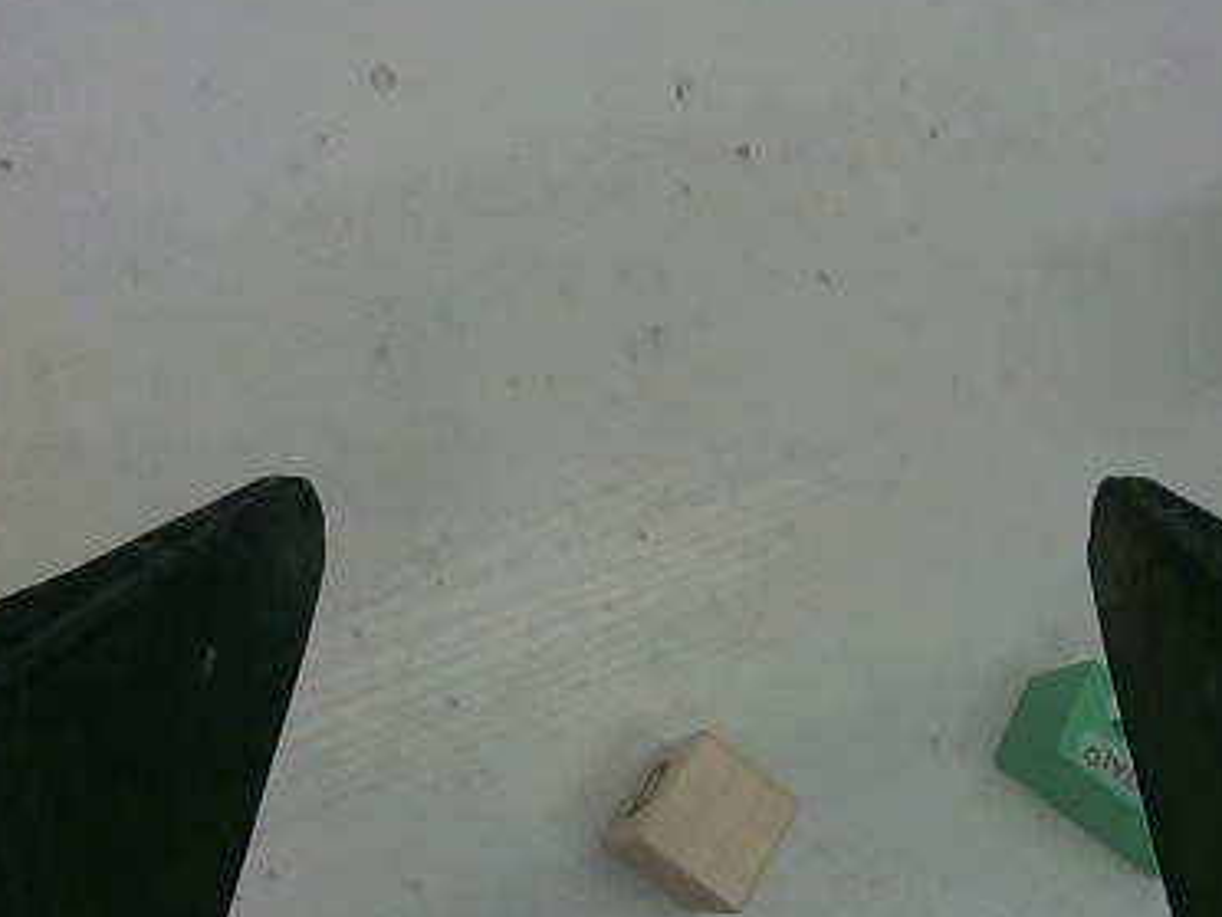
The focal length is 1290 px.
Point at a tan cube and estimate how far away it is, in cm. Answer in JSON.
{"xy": [701, 823], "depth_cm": 29.0}
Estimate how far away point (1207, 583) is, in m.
0.113
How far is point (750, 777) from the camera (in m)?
0.298
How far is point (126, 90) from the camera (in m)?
0.335
